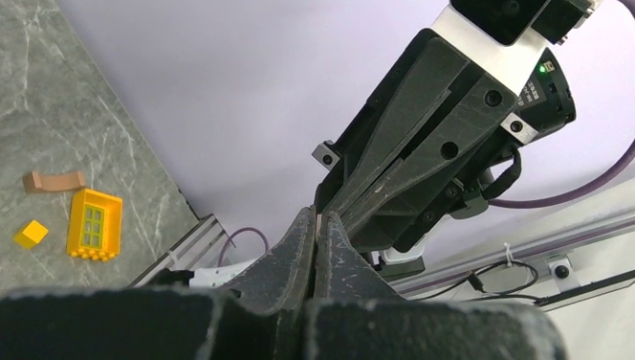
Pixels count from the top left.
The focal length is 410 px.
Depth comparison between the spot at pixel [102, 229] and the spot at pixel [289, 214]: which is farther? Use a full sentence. Given the spot at pixel [102, 229] and the spot at pixel [289, 214], the farther one from the lens is the spot at pixel [289, 214].
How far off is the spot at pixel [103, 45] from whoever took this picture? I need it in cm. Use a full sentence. In camera coordinates, the spot at pixel [103, 45] has a depth of 82.9 cm.
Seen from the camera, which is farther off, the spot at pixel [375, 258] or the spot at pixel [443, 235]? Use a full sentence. Comparing how far the spot at pixel [375, 258] and the spot at pixel [443, 235] are from the camera, the farther is the spot at pixel [443, 235].
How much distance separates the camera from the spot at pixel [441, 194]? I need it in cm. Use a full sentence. The z-distance from the camera to the spot at pixel [441, 194] is 21.5 cm.
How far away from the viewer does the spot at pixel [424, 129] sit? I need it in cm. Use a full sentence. The estimated depth of the spot at pixel [424, 129] from the camera is 19.2 cm.
